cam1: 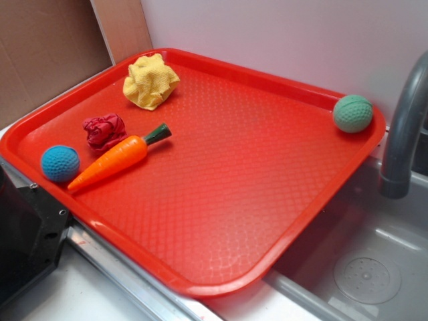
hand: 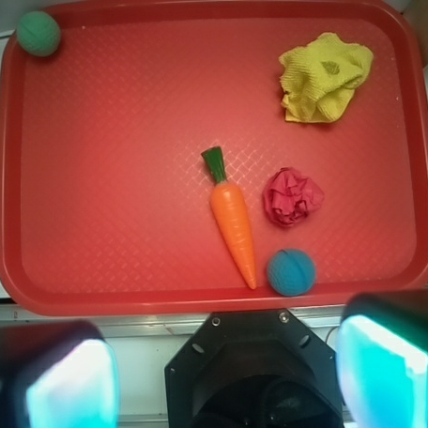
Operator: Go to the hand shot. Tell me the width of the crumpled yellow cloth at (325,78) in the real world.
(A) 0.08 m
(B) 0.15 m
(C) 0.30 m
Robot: (A) 0.08 m
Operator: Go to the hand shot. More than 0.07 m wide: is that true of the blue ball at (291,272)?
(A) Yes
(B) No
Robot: (B) No
